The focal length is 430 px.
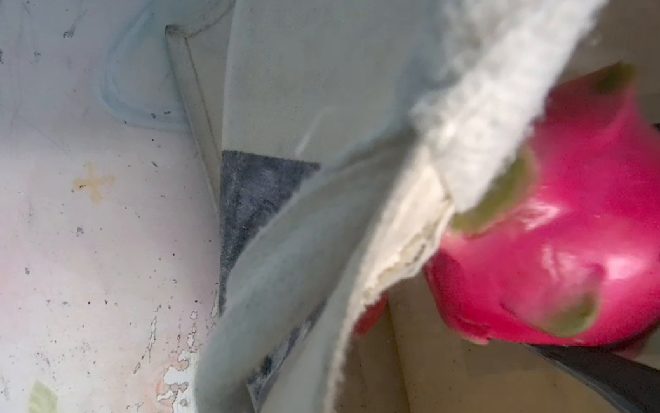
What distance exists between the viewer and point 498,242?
0.10 meters

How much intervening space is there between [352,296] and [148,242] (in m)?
0.24

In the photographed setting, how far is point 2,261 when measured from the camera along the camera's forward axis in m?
0.24

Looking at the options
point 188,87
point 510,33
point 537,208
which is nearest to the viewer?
point 510,33

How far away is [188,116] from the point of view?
0.962 feet

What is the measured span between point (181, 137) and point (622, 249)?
25.7cm

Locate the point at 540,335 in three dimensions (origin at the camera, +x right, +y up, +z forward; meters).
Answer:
(0.051, -0.030, 0.106)

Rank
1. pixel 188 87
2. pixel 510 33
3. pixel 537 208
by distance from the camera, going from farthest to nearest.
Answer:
1. pixel 188 87
2. pixel 537 208
3. pixel 510 33

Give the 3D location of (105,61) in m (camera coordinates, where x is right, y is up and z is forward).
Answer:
(-0.145, 0.084, 0.277)

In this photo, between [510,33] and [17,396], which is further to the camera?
[17,396]

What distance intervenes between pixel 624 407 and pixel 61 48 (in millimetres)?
322

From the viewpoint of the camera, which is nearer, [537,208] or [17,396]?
[537,208]

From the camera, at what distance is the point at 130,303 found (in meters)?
0.26

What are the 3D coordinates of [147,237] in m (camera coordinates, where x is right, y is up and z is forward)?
(-0.122, -0.020, 0.273)

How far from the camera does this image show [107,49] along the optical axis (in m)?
0.28

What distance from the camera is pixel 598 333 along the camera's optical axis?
11.1 cm

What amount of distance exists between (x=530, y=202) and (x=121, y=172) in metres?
0.25

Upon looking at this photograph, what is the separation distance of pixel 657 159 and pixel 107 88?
0.921 ft

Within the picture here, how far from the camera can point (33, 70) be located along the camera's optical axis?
0.26m

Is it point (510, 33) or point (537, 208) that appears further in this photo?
point (537, 208)

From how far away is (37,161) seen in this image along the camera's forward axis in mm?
253

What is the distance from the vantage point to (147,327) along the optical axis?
265 mm

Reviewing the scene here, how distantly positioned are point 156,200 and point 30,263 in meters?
0.08
